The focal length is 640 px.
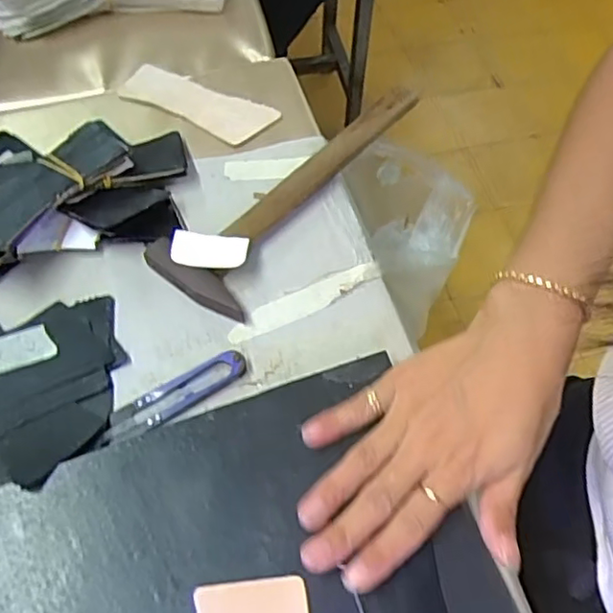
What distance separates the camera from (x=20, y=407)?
1.269 feet

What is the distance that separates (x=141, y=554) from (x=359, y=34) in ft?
3.776

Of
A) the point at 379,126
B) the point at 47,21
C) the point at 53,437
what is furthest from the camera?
the point at 47,21

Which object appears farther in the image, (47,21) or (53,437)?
(47,21)

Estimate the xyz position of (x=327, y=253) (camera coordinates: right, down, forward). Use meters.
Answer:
(0.016, -0.038, 0.460)

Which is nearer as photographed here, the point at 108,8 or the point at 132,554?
the point at 132,554

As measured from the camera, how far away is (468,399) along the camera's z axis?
331 millimetres

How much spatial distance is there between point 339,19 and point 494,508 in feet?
4.659

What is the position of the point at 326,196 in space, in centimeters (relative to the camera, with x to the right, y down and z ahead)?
(1.6, -8.3, 47.8)

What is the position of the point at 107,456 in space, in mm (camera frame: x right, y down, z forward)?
(-108, 82, 357)

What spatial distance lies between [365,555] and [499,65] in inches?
67.47

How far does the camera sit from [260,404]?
14.70 inches

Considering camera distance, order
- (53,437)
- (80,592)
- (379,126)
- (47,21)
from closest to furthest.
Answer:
1. (80,592)
2. (53,437)
3. (379,126)
4. (47,21)

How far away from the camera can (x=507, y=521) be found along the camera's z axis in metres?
0.321

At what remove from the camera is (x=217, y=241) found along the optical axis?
43.4 centimetres

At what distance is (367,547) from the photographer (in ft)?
1.052

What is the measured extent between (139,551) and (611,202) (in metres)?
0.318

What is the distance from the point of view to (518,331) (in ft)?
1.090

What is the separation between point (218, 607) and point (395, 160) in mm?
404

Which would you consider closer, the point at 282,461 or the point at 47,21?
the point at 282,461

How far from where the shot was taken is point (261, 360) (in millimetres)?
412

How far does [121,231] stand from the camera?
1.473 feet

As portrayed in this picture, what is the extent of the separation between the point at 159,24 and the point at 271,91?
149mm
